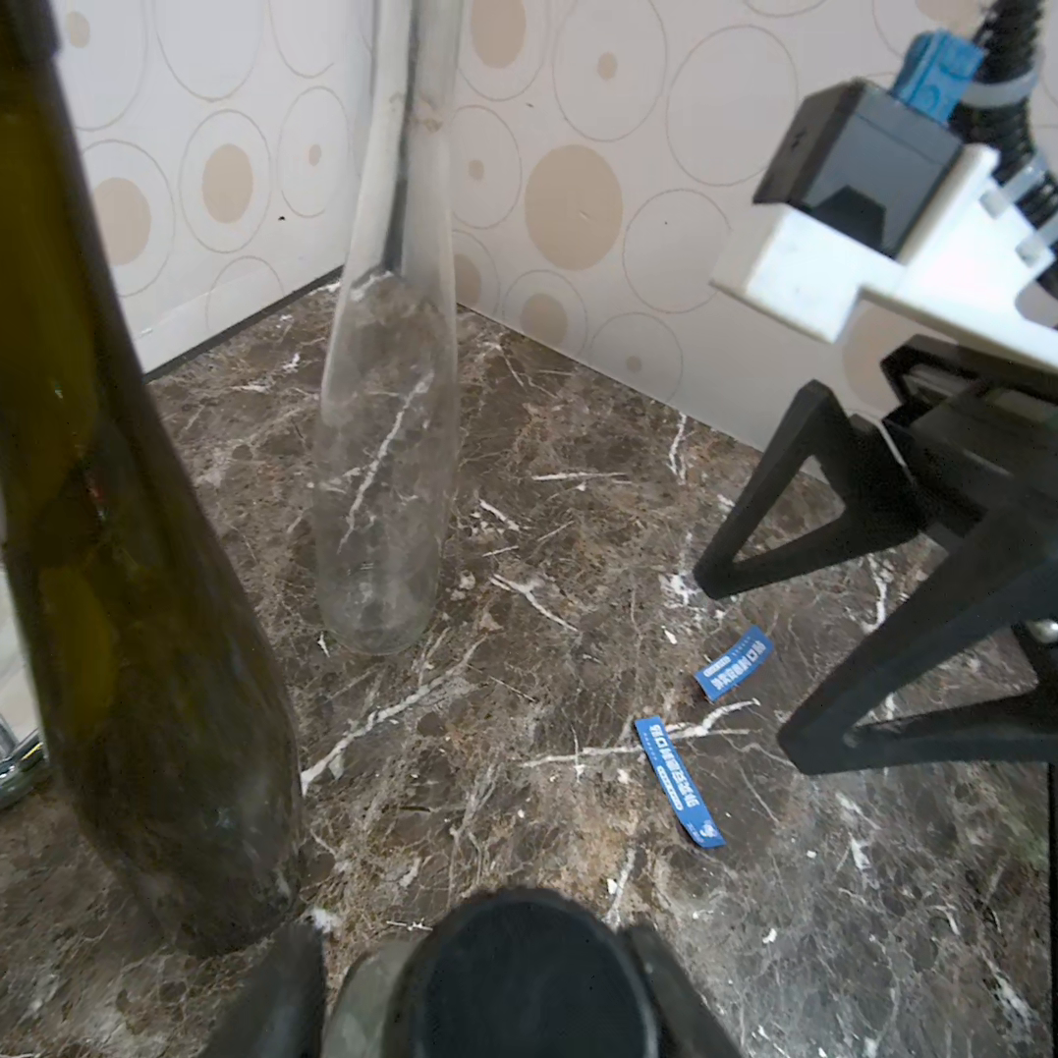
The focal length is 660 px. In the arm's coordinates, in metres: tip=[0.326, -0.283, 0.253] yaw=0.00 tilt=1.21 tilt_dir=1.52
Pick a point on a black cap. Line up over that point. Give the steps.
Black cap: at (532, 1029)
Going straight down, the gripper lands at: (464, 959)
Gap right in the picture ~ 0.002 m
Gap up in the picture ~ -0.013 m
Picture right, in the arm's axes = (cos(yaw), sin(yaw)) = (cos(0.00), sin(0.00)) = (1.000, 0.000)
Picture up, in the arm's axes = (-sin(yaw), cos(yaw)) = (0.000, 1.000)
Move = gap right * picture right + gap up * picture up = 0.002 * (1.000, 0.000) + (-0.013) * (0.000, 1.000) = (0.002, -0.013) m
Target = tip + move = (0.326, -0.283) + (0.002, -0.013) = (0.328, -0.296) m
Length of the move = sqrt(0.002**2 + (-0.013)**2) = 0.013 m
Already lined up (within 0.02 m)? 0.013 < 0.02, so yes
